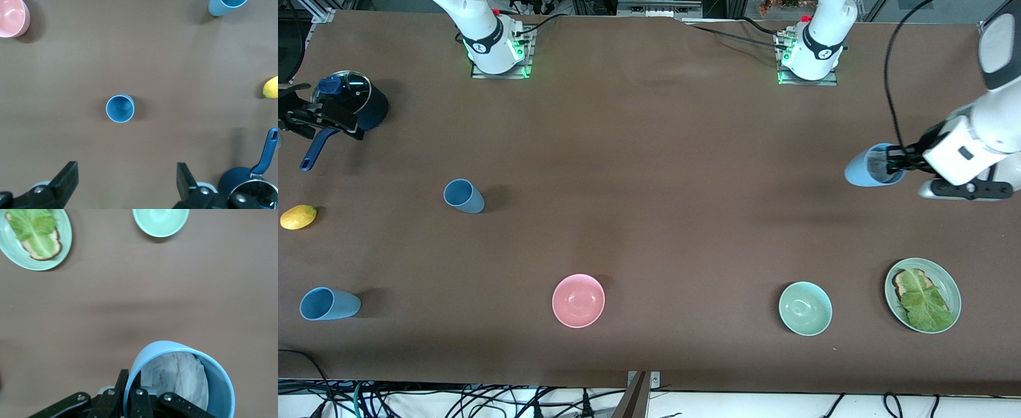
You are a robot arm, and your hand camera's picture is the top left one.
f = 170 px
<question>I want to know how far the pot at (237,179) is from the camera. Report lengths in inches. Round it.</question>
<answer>Approximately 21 in.</answer>
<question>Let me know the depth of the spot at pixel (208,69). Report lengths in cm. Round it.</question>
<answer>The spot at pixel (208,69) sits about 54 cm away.</answer>
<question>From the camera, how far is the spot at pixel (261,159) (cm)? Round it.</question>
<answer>The camera is 50 cm from the spot at pixel (261,159).</answer>
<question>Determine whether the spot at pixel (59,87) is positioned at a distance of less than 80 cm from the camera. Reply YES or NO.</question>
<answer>YES.</answer>
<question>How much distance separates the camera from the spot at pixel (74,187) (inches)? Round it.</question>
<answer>About 6 in.</answer>
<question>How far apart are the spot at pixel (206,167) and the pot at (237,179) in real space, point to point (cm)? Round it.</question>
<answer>About 10 cm apart.</answer>
